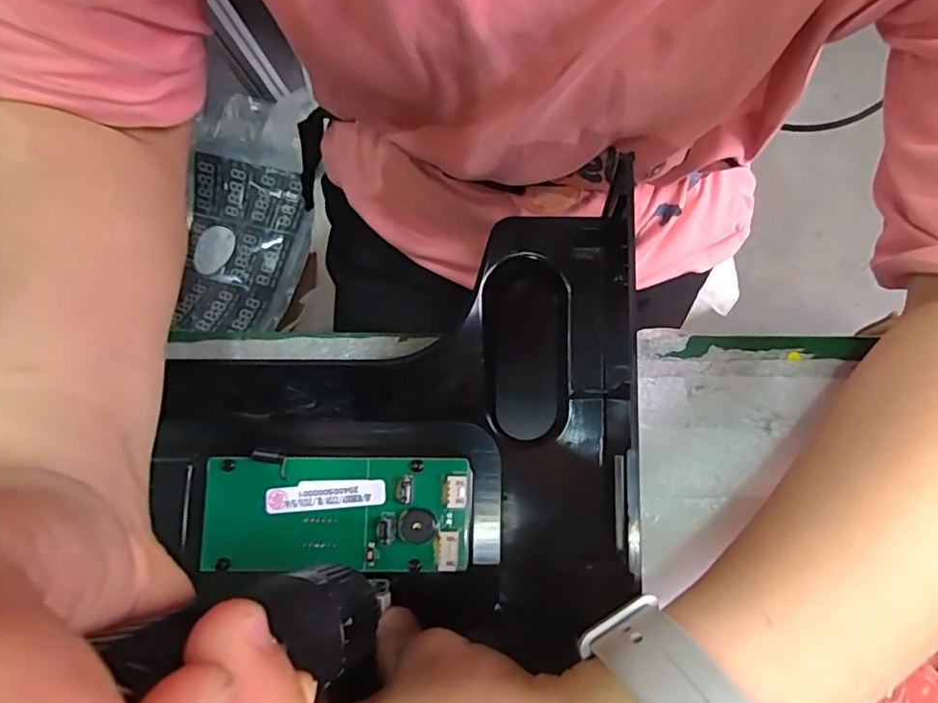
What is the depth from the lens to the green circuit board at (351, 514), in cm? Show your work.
Opposite edges: (202, 514), (471, 515)
Actual size parallel to the image plane: about 11.0 cm
Size in the image = sqrt((471 - 202)^2 + (515 - 514)^2) = 269 px
Focal length: about 560 px
Distance from the camera = focal length * actual size / size in the image = 560 * 11.0 / 269 = 22.9 cm
